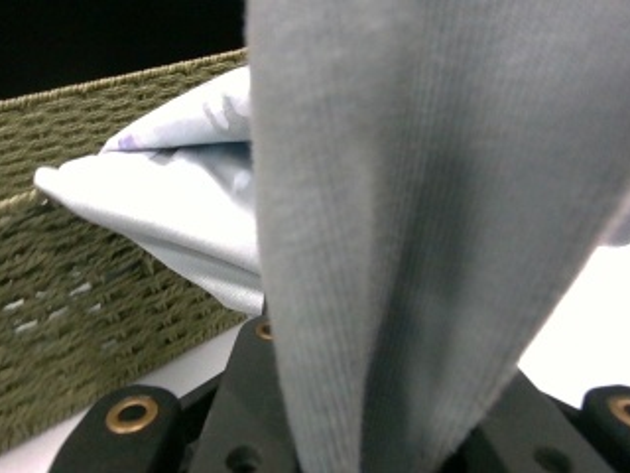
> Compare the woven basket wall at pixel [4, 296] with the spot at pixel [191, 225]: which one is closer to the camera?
the spot at pixel [191, 225]
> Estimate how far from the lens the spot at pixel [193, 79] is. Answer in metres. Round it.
0.43 metres
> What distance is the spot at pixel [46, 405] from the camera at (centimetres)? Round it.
21 centimetres
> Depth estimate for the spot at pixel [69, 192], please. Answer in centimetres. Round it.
17 centimetres
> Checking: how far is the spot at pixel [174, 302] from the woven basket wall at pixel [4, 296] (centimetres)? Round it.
8 centimetres
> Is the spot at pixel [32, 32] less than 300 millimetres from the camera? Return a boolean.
false
